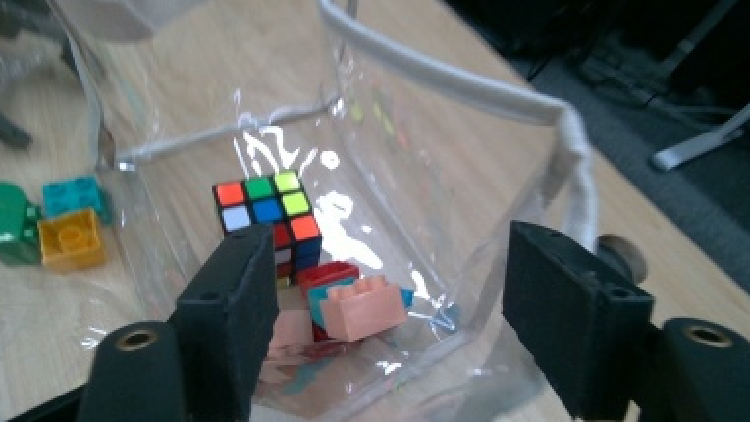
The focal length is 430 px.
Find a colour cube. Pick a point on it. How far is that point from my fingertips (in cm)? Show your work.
Where the fingertips would meet: at (388, 246), depth ≈ 11.2 cm
Colour cube: at (264, 199), depth ≈ 26.5 cm
Ahead = object depth - fingertip depth = 26.5 - 11.2 = 15.3 cm
Right of the fingertips ≈ -6.5 cm
Down from the fingertips ≈ -2.0 cm
Distance = √(ahead² + right² + down²) = √(15.3² + (-6.5)² + (-2.0)²) = 16.7 cm
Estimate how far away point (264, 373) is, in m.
0.263
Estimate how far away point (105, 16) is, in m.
0.183
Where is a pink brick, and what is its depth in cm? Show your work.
Position in the image: (362, 309)
Edge pixels: (325, 318), (399, 297)
Size in pixels = √((399 - 325)² + (318 - 297)²) = 77 px
Actual size ≈ 4.0 cm
Distance from the camera = focal length · actual size / size in pixels = 430 · 4.0 / 77 = 22.3 cm
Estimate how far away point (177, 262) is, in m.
0.292
